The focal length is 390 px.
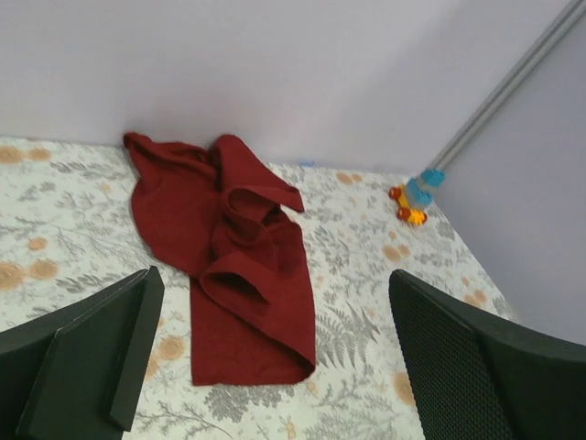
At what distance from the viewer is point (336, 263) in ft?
2.202

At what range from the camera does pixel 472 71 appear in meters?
0.809

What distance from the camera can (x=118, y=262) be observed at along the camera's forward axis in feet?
1.621

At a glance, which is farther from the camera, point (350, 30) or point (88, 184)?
point (350, 30)

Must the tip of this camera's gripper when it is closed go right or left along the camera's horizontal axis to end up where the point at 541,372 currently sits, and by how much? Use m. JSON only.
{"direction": "right", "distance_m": 0.047}

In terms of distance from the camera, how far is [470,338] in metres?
0.087

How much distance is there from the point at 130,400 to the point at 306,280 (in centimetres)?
47.2

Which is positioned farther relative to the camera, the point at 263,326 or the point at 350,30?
the point at 350,30

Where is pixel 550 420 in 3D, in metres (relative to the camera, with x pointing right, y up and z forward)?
(0.040, -0.031, 0.062)

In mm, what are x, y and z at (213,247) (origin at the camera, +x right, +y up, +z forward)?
(-112, -40, 553)

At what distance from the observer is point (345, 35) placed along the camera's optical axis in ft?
2.083

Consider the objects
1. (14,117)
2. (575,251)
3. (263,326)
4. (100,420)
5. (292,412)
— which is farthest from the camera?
(575,251)

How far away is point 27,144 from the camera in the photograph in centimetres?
55.7

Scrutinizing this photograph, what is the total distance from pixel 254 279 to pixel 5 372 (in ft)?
1.458

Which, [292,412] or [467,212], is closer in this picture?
[292,412]

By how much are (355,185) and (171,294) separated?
1.630 feet

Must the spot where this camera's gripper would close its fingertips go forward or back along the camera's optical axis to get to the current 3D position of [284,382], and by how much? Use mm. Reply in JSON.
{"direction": "forward", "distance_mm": 332}

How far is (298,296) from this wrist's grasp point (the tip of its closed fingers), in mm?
415

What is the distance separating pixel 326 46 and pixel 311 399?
0.525m

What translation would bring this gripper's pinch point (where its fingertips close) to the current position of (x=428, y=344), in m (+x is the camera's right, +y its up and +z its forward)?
(0.046, -0.014, -0.038)

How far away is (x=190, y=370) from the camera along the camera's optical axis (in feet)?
1.454

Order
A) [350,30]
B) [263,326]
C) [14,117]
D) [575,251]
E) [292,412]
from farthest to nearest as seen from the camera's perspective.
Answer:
[575,251] → [350,30] → [14,117] → [263,326] → [292,412]

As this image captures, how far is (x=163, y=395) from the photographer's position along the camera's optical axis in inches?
16.24

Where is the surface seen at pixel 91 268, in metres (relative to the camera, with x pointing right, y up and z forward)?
(-0.249, -0.059, 0.473)

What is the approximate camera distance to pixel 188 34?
53.8 cm

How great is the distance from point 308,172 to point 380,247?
0.211 meters

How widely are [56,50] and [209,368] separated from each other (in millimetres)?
439
